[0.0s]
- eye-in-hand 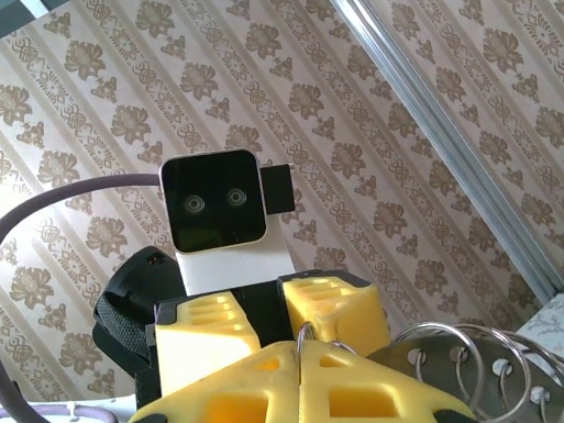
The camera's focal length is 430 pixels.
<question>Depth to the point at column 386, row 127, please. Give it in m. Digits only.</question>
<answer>0.81</answer>
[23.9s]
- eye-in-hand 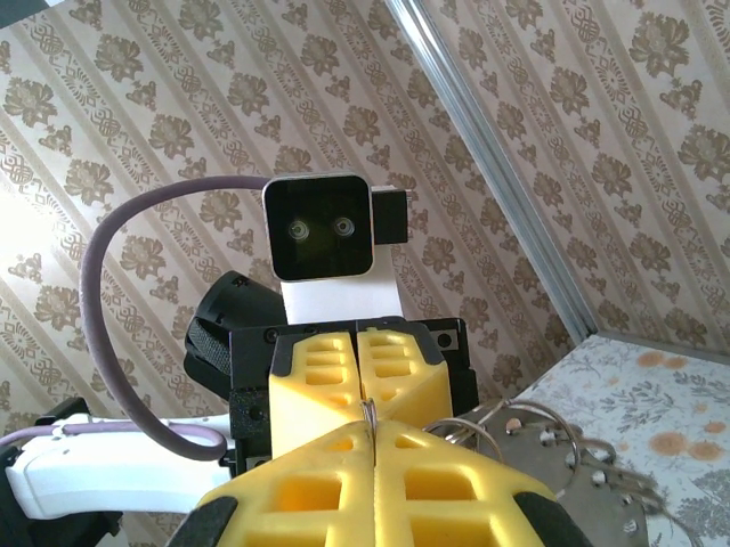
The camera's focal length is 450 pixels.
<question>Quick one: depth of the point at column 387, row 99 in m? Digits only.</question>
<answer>0.79</answer>
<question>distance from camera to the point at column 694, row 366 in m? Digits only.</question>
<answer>0.64</answer>
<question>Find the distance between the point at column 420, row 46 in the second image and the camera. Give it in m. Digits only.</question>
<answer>0.79</answer>
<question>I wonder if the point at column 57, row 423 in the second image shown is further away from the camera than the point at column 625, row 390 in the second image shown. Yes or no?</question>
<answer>No.</answer>
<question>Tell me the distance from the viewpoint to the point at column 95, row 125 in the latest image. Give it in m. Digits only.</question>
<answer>0.67</answer>
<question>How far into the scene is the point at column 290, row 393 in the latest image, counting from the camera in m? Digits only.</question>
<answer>0.12</answer>
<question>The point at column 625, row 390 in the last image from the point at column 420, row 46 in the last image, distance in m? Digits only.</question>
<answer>0.67</answer>
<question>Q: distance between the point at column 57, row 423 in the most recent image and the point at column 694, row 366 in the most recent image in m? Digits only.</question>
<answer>0.78</answer>
